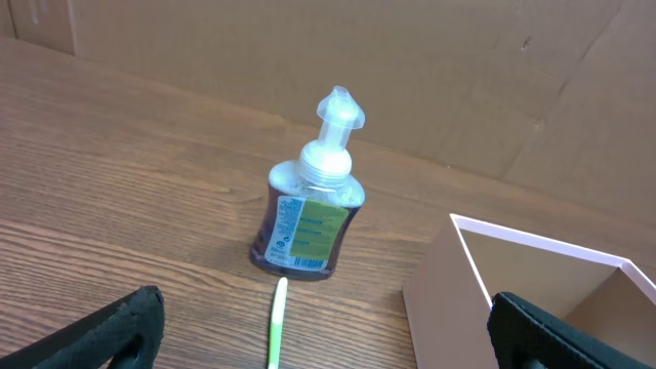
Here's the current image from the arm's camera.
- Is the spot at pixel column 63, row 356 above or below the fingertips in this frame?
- Below
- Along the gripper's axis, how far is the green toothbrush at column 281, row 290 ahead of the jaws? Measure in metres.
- About 0.145 metres
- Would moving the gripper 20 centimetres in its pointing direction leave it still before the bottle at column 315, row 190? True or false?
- False
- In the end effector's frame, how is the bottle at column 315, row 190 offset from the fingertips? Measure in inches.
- Left by 0.4 inches, down by 1.7 inches, forward by 6.2 inches
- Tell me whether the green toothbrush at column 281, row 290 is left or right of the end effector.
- Left
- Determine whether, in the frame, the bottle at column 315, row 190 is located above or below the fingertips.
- Above
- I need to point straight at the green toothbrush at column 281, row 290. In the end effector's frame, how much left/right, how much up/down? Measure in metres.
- Left by 0.041 metres, down by 0.133 metres
